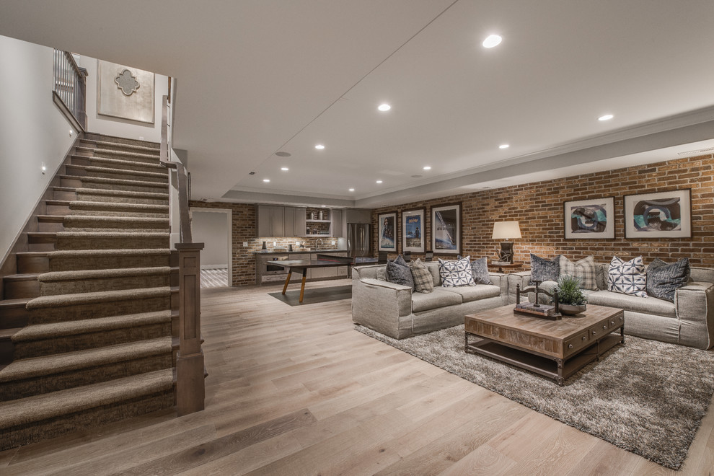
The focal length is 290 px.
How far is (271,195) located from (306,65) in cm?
565

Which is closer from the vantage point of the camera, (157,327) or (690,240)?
(157,327)

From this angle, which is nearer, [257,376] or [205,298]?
[257,376]

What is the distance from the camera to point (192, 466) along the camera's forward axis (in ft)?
4.95

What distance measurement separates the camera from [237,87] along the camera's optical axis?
2.19 m

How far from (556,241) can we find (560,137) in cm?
207

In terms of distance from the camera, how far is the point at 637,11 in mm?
1620

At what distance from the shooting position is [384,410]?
2.02m

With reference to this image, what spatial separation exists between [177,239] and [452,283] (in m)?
4.33

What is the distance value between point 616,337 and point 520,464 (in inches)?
103

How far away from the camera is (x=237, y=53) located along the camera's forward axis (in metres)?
1.78

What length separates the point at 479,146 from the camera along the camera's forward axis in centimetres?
405

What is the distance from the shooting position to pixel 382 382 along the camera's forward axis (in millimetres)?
2400

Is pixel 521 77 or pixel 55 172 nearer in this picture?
pixel 521 77

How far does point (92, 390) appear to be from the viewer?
1872mm

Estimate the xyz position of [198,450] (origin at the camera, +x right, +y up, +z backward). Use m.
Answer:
(-0.88, -1.18, -1.63)

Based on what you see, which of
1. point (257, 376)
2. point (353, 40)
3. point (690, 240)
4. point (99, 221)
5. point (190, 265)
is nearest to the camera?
point (353, 40)

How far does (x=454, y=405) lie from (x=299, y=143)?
333 cm

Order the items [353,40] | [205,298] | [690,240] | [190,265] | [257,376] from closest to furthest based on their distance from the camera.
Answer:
[353,40] < [190,265] < [257,376] < [690,240] < [205,298]

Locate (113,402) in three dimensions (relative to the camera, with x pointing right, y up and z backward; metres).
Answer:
(-1.52, -1.03, -1.83)

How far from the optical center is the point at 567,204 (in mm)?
4875

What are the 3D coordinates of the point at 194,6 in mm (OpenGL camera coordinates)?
(-785, 1120, -1413)

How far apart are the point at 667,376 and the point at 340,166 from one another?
4.54 m
